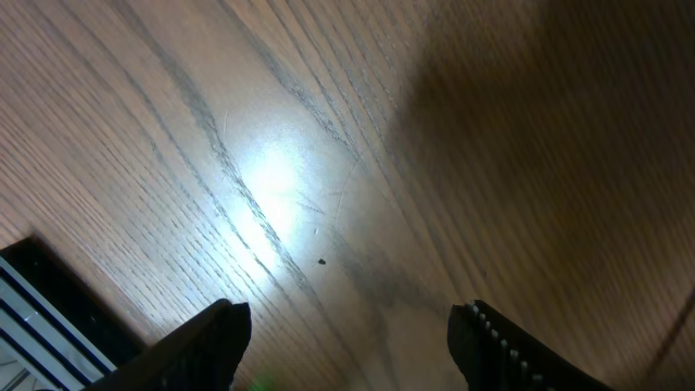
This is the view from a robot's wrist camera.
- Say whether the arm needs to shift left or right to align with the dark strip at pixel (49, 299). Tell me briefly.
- Left, judging by the image.
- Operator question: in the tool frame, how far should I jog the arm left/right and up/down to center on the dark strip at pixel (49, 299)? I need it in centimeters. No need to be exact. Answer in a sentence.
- You'd move 19 centimeters left and 9 centimeters down.
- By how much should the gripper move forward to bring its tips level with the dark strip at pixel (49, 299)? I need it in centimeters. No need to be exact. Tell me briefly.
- 10 centimeters along the approach axis.
